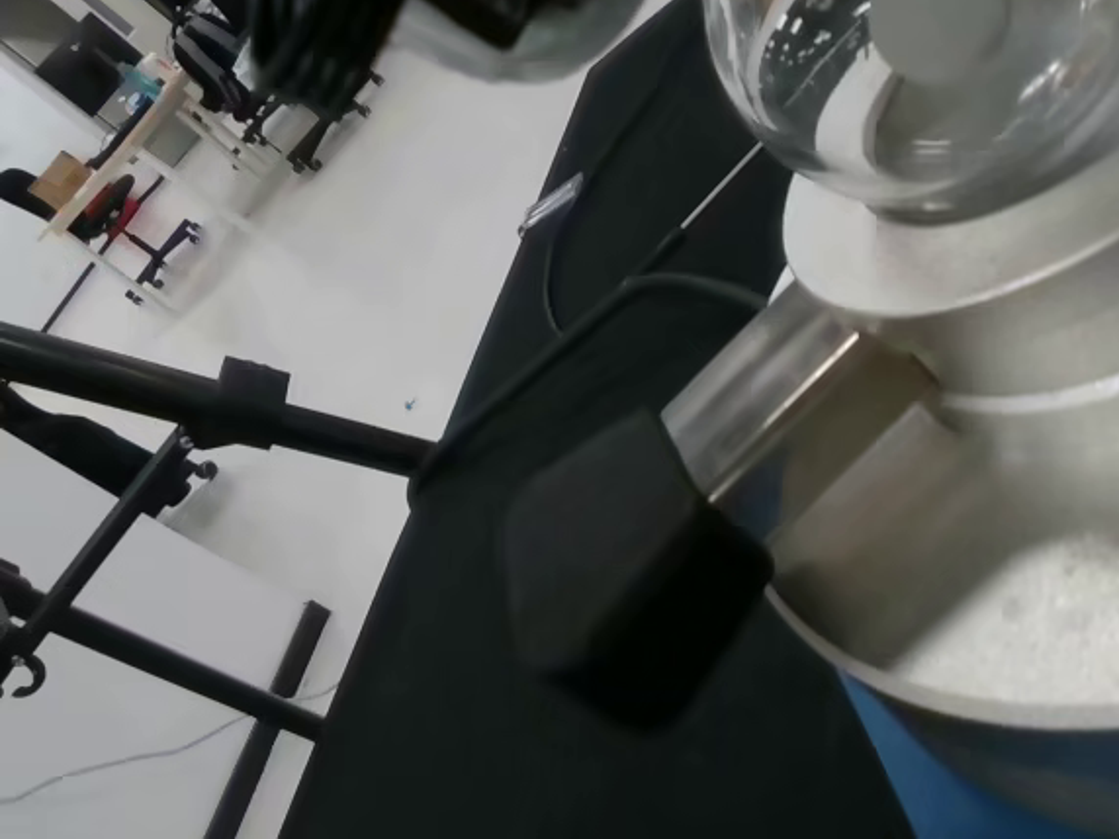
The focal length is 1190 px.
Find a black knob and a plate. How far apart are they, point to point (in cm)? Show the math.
Black knob: pixel (628, 564), depth ≈ 14.7 cm
Plate: pixel (1018, 270), depth ≈ 12.2 cm
Gap across the image ≈ 5.2 cm
Depth gap = 14.7 - 12.2 = 2.5 cm
Distance = sqrt(gap across the image^2 + depth gap^2) = sqrt(5.2^2 + 2.5^2) = 5.8 cm
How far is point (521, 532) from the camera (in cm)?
16.8
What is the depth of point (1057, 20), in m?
0.122
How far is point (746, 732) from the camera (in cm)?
28.2
